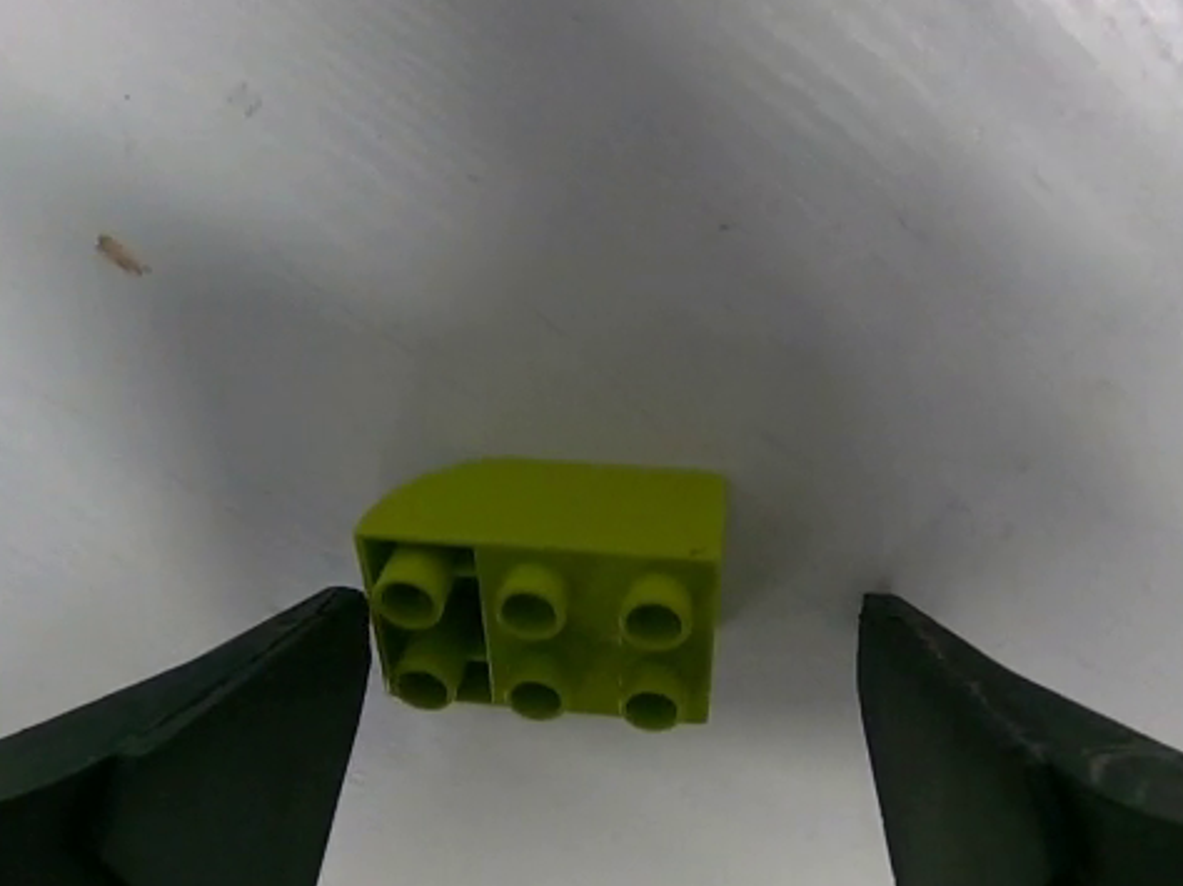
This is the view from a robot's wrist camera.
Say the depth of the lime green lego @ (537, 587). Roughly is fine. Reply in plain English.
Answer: The distance from the camera to the lime green lego @ (537, 587) is 5 in.
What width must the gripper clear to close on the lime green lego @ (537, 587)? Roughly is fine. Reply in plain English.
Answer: The lime green lego @ (537, 587) measures 2 in across.
